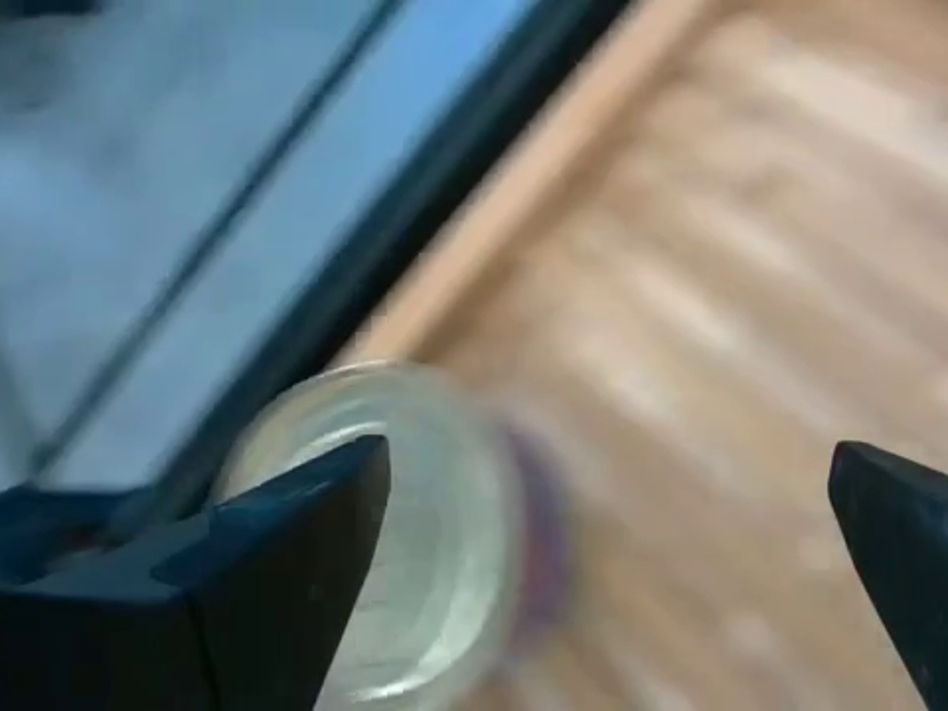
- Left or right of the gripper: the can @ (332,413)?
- Left, that's it.
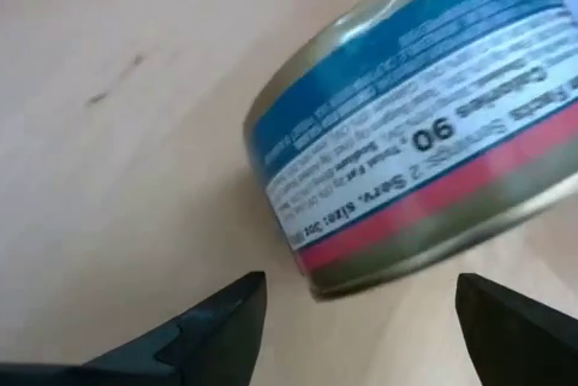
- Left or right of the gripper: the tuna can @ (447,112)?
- Right, that's it.
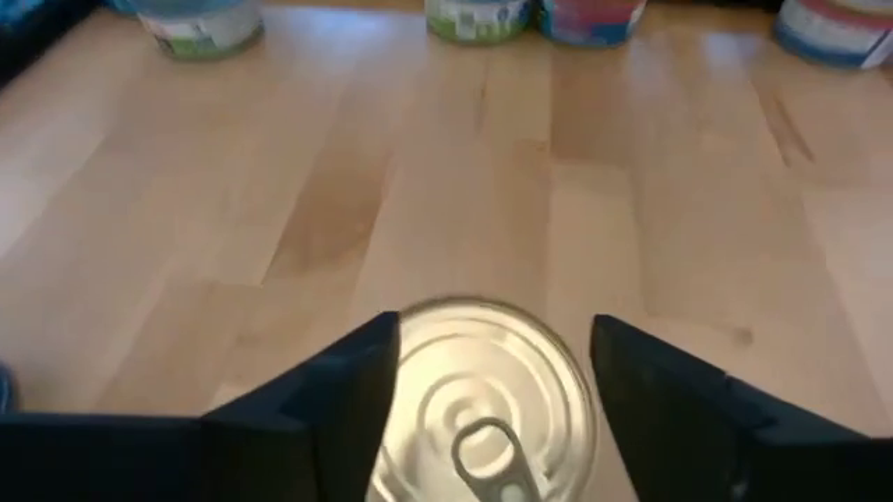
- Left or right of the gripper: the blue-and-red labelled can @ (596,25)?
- Right, that's it.
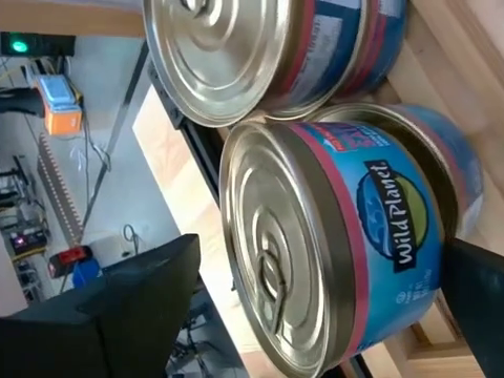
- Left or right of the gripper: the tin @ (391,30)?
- Right, that's it.
